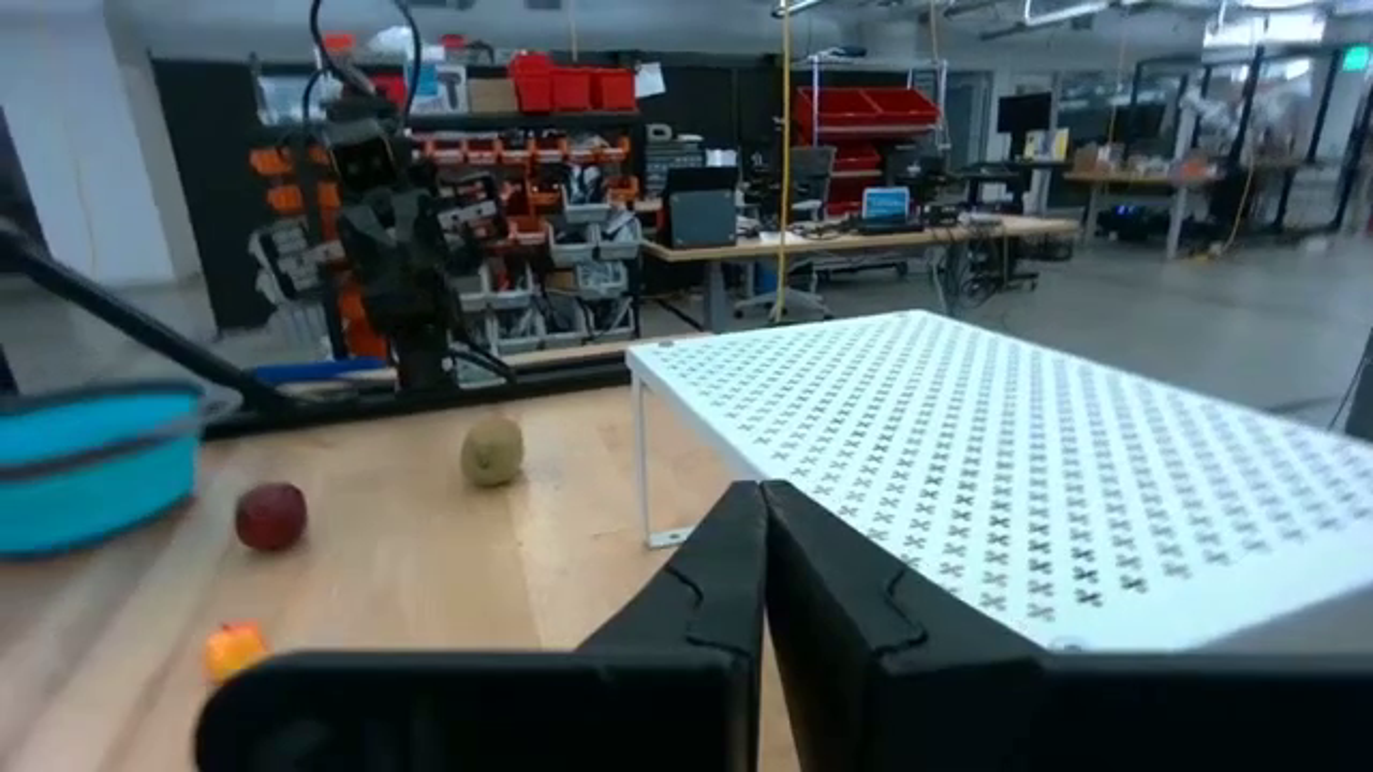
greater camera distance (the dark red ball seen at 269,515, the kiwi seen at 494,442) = The kiwi.
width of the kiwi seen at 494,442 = 4.7 cm.
